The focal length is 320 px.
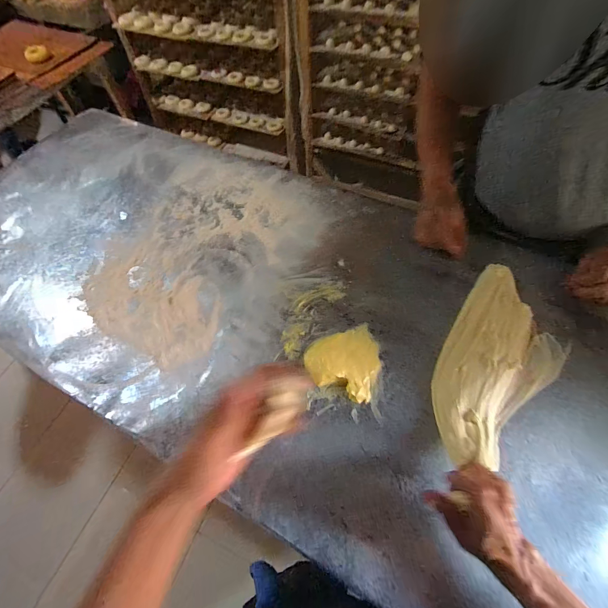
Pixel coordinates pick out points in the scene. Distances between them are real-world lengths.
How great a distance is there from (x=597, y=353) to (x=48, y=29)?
108.76 inches

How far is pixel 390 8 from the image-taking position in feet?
3.710

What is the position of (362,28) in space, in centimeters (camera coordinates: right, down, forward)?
(23.7, -111.6, 128.3)

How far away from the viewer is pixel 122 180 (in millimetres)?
779

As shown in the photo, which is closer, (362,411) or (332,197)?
(362,411)

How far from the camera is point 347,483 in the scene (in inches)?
17.58

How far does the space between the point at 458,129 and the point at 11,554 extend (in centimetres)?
215.8

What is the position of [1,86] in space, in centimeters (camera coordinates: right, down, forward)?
(-130.6, -94.0, 136.7)

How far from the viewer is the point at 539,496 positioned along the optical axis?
420 mm

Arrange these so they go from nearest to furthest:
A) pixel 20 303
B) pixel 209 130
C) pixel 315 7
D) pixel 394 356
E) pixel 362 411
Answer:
pixel 362 411, pixel 394 356, pixel 20 303, pixel 315 7, pixel 209 130

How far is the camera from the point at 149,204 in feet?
2.442

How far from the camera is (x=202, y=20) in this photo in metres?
1.478

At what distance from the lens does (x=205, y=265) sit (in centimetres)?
64.3

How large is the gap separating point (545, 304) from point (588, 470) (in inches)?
12.12

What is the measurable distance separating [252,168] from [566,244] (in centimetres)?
67.1

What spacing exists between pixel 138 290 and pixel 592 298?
82.6 cm

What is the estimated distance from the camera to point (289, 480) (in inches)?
17.58

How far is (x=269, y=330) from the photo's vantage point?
55.2 centimetres

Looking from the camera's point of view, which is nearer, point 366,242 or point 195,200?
point 366,242

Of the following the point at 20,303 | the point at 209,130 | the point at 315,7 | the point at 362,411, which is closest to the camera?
the point at 362,411

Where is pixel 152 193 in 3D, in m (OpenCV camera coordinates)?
(-0.362, -0.264, 0.757)

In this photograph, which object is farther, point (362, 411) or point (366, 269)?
point (366, 269)

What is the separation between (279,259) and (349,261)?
141mm
